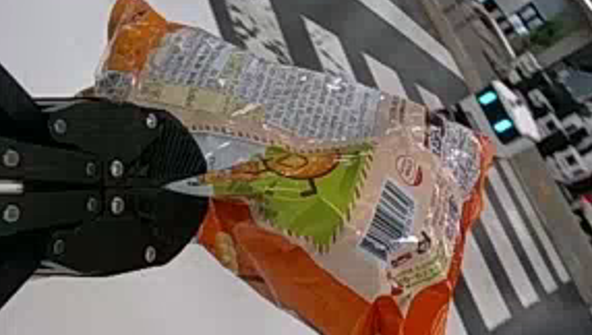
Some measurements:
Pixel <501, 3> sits 46 feet from the camera.
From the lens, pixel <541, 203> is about 20 feet away.
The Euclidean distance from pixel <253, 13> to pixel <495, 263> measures 9 feet.
